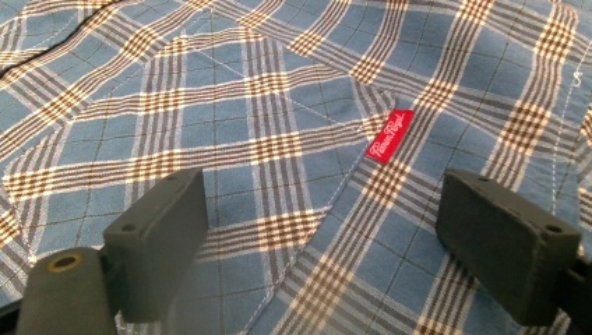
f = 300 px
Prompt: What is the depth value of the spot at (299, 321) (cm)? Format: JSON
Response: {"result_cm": 12.0}

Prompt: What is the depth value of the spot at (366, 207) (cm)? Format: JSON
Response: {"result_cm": 14.4}

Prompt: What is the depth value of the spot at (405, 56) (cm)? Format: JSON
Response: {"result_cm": 19.0}

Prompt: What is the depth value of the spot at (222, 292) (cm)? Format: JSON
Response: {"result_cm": 12.6}

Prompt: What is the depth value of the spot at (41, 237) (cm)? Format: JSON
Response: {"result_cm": 13.7}

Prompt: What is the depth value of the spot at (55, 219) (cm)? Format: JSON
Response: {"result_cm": 14.1}

